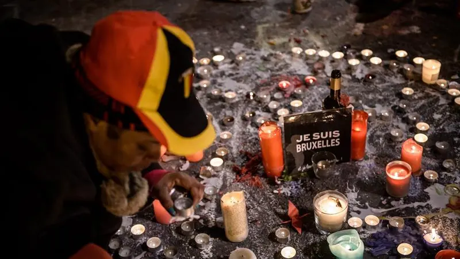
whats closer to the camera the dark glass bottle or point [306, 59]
dark glass bottle
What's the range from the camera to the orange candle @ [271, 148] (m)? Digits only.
2.13
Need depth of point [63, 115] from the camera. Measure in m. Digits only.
1.50
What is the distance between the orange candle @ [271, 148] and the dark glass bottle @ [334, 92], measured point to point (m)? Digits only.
0.24
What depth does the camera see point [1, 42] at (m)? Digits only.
1.51
